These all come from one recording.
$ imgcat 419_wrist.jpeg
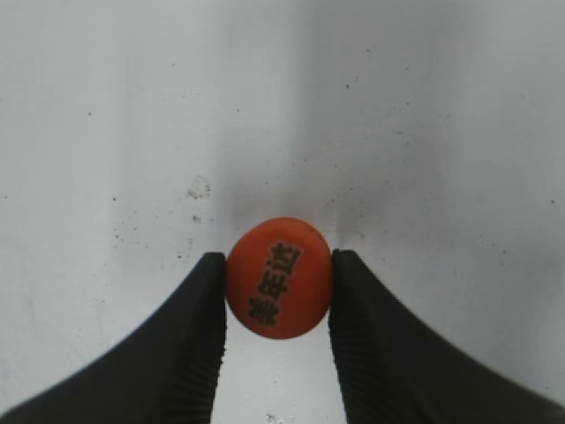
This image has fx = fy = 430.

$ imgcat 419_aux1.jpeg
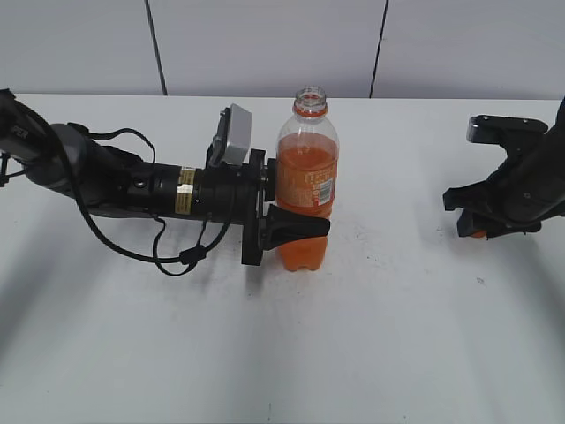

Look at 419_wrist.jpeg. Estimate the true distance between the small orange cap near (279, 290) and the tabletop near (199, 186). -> ~5.4 cm
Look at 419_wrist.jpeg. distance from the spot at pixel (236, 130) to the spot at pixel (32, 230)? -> ~7.9 cm
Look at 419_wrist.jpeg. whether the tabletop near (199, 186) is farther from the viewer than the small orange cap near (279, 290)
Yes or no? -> yes
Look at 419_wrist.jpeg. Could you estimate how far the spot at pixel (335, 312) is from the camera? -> ~11.0 cm
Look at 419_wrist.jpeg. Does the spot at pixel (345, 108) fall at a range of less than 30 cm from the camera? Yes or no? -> yes
